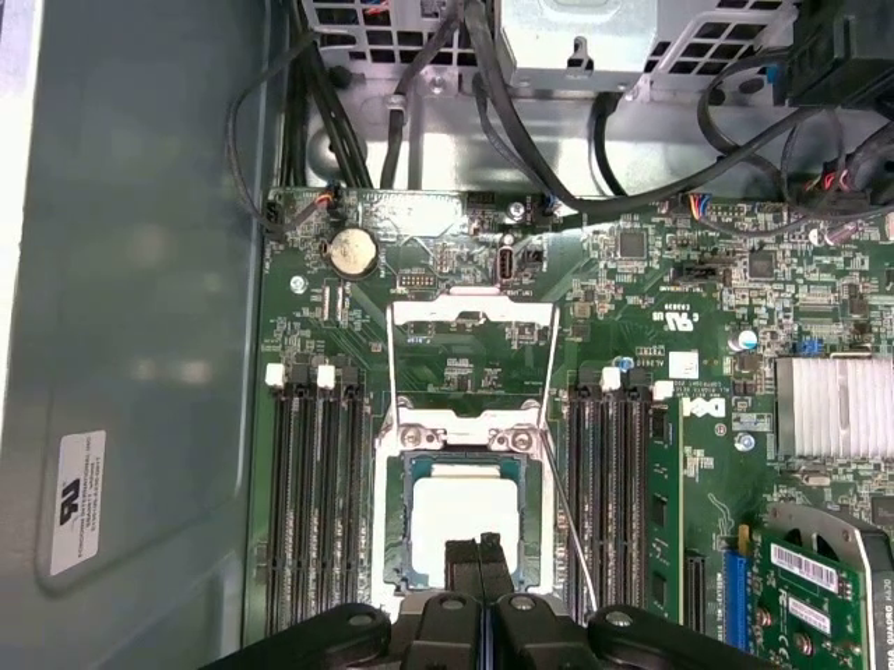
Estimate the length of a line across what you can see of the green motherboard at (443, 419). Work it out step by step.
Actual size: about 22.8 cm
Edges: (255, 415), (784, 427)
Size in pixels = sqrt((784 - 255)^2 + (427 - 415)^2) = 529 px
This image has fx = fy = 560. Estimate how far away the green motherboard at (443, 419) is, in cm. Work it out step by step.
Distance from the camera = focal length * actual size / size in pixels = 560 * 22.8 / 529 = 24.1 cm
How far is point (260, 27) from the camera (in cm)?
23.7
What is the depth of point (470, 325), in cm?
24.1
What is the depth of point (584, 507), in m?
0.232
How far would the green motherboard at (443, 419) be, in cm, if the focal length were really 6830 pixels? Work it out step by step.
Distance from the camera = focal length * actual size / size in pixels = 6830 * 22.8 / 529 = 294.4 cm
